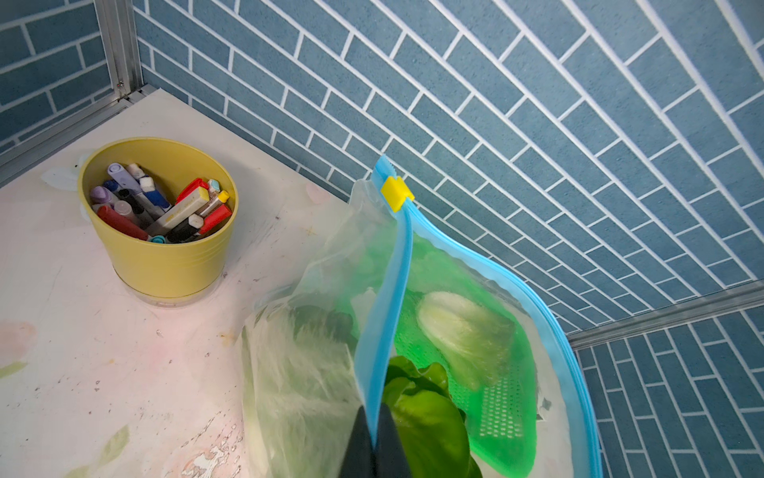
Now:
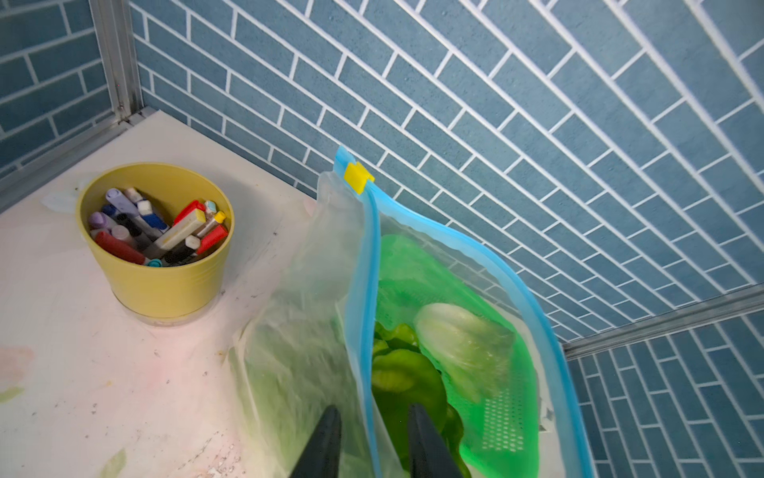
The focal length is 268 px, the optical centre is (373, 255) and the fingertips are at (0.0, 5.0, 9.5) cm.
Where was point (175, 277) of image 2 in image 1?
[178, 255]
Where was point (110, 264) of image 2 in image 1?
[113, 239]
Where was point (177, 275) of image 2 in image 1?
[180, 252]
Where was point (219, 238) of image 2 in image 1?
[222, 218]
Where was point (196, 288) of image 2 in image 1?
[198, 269]
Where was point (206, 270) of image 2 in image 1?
[209, 249]
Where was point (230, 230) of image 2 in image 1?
[234, 210]
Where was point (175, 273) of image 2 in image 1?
[178, 250]
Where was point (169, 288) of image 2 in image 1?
[172, 266]
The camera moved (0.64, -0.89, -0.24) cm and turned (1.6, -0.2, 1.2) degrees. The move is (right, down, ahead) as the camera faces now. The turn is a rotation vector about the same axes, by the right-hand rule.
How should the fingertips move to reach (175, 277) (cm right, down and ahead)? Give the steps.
In image 1: (178, 255)
Lens distortion: small, but non-square pixels can throw off triangulation
Estimated depth: about 24.4 cm
Right of the camera: about -18.1 cm
Down from the camera: about 1.8 cm
From the fingertips = (right, down, depth) - fingertips = (-18.1, 1.8, 24.4) - (0.0, 5.0, 9.5) = (-18.1, -3.2, 14.9) cm
Between the fingers? no
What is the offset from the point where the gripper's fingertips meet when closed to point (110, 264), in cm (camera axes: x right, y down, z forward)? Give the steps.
In image 1: (113, 239)
Lens distortion: small, but non-square pixels can throw off triangulation
Estimated depth: about 22.4 cm
Right of the camera: about -22.0 cm
Down from the camera: about 0.6 cm
From the fingertips = (right, down, depth) - fingertips = (-22.0, 0.6, 22.4) - (0.0, 5.0, 9.5) = (-22.0, -4.4, 12.9) cm
Between the fingers? no
